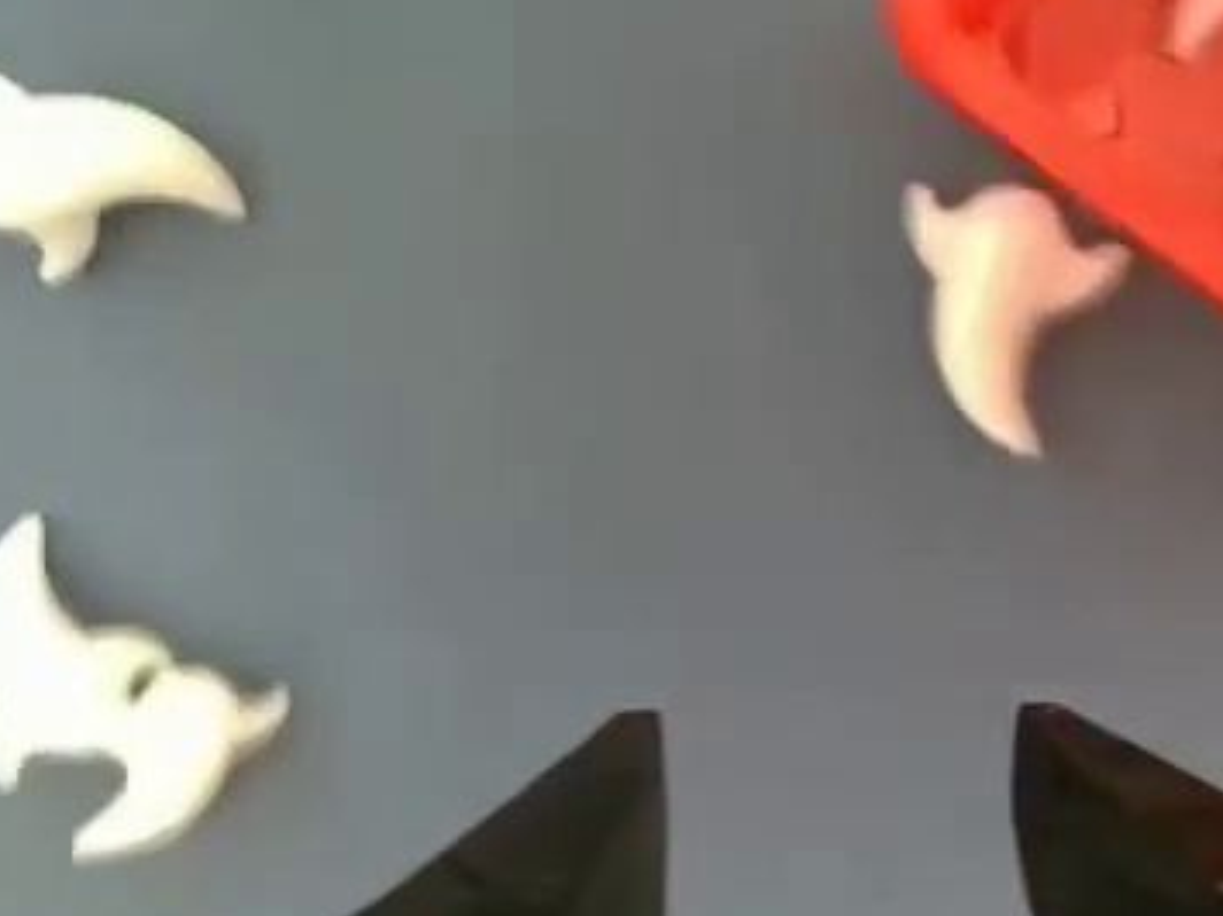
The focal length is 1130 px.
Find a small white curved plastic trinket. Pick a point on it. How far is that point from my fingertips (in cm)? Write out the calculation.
Where the fingertips would meet: at (838, 783), depth ≈ 10.9 cm
Small white curved plastic trinket: at (56, 156), depth ≈ 13.2 cm
Forward = object depth − fingertip depth = 13.2 − 10.9 = 2.3 cm
Right of the fingertips ≈ -9.0 cm
Down from the fingertips ≈ -7.0 cm
Distance = √(forward² + right² + down²) = √(2.3² + (-9.0)² + (-7.0)²) = 11.6 cm
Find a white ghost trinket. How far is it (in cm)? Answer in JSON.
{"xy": [94, 693], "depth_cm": 15.6}
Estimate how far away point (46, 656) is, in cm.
15.4
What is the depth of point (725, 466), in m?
0.155
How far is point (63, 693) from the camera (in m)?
0.155
